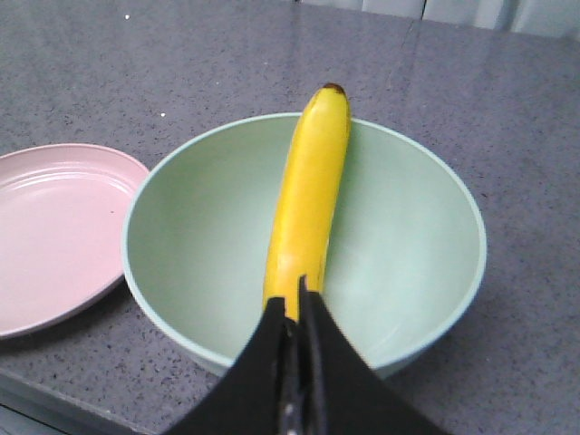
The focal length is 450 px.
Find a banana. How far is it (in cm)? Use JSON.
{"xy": [314, 162], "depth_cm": 28.7}
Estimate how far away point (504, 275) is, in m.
0.342
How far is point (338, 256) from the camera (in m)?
0.333
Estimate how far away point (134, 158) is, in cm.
43.8
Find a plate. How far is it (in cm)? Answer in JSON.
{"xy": [67, 194], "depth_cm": 39.7}
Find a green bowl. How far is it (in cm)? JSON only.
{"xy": [408, 248], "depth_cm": 30.6}
